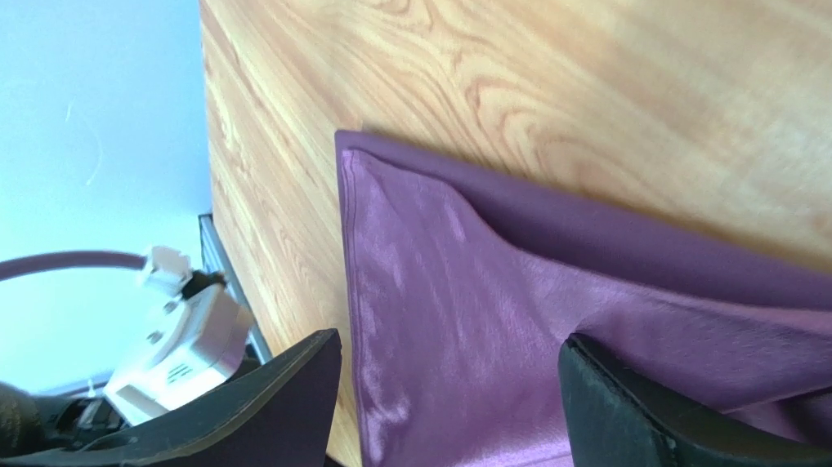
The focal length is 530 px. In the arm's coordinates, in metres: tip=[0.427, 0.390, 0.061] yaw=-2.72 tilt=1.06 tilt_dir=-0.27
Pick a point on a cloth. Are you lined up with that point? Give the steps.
Cloth: pixel (498, 264)
Going straight down, the gripper lands at: (537, 312)
Gap right in the image ~ -0.019 m
Gap up in the image ~ 0.012 m
Image right, in the arm's axes = (cos(yaw), sin(yaw)) = (cos(-2.72), sin(-2.72)) = (-0.912, -0.409)
Image up, in the arm's axes = (-sin(yaw), cos(yaw)) = (0.409, -0.912)
Move = gap right * image right + gap up * image up = -0.019 * (-0.912, -0.409) + 0.012 * (0.409, -0.912) = (0.022, -0.003) m
Goal = tip + move = (0.427, 0.390) + (0.022, -0.003) = (0.449, 0.387) m
Length of the move = sqrt(0.022**2 + (-0.003)**2) = 0.022 m
Lined up (within 0.02 m)? 0.022 >= 0.02, so no
